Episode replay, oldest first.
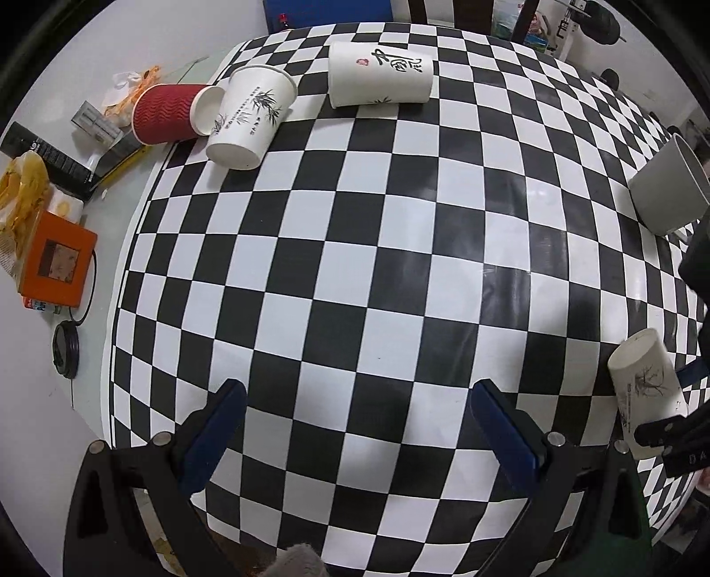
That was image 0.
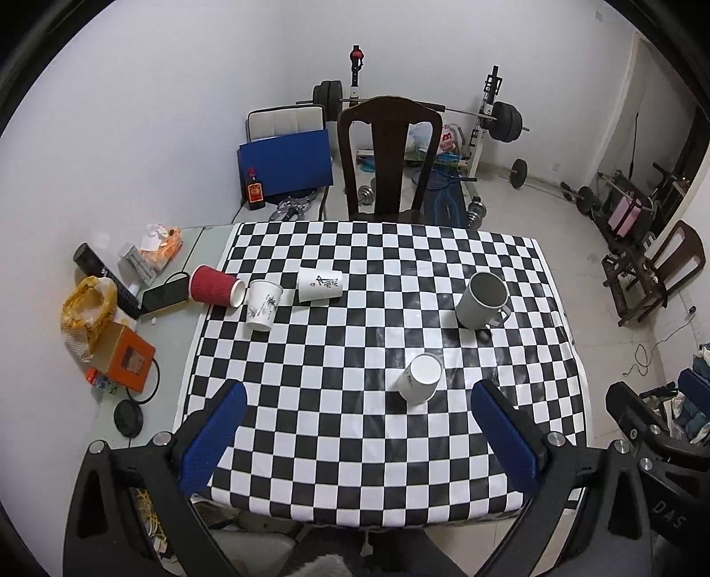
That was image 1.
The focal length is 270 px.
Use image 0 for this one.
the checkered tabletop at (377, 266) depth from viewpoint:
183 mm
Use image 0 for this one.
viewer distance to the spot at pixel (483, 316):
168 mm
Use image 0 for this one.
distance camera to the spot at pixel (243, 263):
198 mm
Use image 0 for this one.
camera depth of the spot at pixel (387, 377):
170 mm
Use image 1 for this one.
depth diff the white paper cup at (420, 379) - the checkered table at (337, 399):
-65 mm
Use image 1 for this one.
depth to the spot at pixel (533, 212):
1872 mm
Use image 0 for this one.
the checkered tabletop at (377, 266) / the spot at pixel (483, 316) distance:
80 mm
